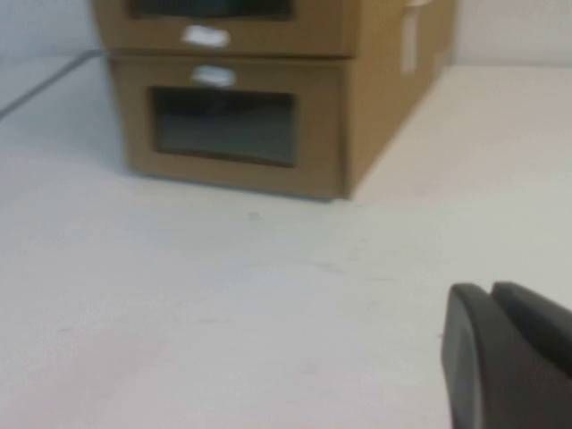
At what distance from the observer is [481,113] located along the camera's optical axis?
0.65 metres

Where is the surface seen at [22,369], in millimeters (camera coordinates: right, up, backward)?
(-196, -115, -418)

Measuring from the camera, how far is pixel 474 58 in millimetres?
757

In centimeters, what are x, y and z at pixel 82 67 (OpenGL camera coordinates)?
(-38.8, 30.4, -107.7)

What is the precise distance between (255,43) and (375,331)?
10.28 inches

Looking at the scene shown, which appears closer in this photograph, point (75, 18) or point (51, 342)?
point (51, 342)

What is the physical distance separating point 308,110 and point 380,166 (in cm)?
13.8

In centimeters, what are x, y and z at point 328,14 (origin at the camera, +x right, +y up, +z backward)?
(3.9, 16.2, -42.7)

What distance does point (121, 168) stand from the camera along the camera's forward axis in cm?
68.3

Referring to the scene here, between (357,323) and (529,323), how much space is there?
0.32 m

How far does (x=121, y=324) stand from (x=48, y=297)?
0.09m

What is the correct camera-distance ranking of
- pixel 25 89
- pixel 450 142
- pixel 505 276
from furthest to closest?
1. pixel 25 89
2. pixel 450 142
3. pixel 505 276

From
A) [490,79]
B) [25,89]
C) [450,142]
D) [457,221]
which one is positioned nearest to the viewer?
[457,221]

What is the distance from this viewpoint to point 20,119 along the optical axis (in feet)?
2.93

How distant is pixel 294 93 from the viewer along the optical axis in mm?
479

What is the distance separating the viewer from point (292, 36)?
449 mm

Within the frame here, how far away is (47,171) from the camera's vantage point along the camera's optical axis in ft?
2.33

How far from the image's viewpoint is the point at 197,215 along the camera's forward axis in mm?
562

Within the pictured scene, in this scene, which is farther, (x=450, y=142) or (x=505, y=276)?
(x=450, y=142)

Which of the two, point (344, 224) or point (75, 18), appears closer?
point (344, 224)

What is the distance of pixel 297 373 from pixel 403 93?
1.172 ft

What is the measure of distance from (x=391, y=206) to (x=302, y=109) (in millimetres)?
128

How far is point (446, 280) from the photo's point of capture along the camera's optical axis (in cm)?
42.6
